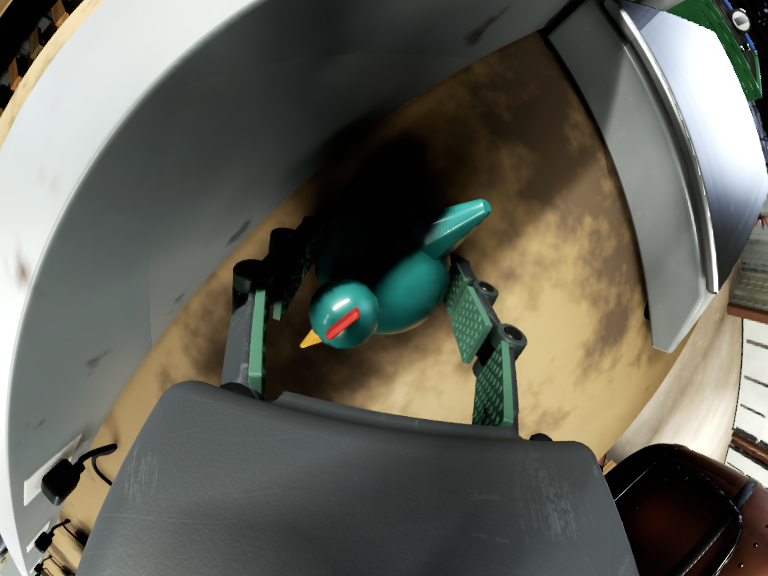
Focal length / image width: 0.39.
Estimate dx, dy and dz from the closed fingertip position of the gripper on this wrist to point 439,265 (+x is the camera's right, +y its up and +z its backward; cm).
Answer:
(2.8, -0.1, 2.2)

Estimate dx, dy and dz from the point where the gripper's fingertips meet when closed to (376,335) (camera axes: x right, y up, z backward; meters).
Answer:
(-0.005, -0.045, -0.034)

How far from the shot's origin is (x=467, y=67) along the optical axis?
18.4 cm

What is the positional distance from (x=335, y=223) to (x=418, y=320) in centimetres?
6.8

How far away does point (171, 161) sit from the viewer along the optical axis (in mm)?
64

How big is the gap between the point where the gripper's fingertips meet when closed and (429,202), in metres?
0.06

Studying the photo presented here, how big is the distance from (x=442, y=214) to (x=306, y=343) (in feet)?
0.28

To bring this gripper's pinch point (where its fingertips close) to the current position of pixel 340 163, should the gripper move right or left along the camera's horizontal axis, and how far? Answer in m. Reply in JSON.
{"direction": "left", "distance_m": 0.029}

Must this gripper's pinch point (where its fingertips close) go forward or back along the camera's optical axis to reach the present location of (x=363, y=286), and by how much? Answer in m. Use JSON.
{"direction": "back", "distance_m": 0.043}

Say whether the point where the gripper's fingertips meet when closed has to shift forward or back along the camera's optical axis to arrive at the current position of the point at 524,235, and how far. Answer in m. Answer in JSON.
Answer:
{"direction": "forward", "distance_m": 0.036}

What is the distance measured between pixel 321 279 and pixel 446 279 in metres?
0.07

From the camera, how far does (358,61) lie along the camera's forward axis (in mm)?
90

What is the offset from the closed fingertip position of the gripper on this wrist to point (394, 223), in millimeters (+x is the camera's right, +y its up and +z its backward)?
(5, 19, 28)

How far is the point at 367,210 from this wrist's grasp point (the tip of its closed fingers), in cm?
3.6

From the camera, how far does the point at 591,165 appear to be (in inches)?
8.08

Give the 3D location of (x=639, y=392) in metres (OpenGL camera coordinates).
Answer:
(0.307, -0.126, -0.250)

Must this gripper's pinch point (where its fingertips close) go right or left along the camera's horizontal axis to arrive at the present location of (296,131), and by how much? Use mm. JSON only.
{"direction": "left", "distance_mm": 37}

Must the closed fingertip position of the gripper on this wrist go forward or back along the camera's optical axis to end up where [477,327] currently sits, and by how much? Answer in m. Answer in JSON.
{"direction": "back", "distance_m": 0.043}

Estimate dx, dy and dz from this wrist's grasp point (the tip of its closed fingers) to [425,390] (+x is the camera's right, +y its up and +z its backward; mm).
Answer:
(31, -90, -44)

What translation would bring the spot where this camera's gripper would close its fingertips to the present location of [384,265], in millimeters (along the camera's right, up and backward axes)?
(0, -2, 31)
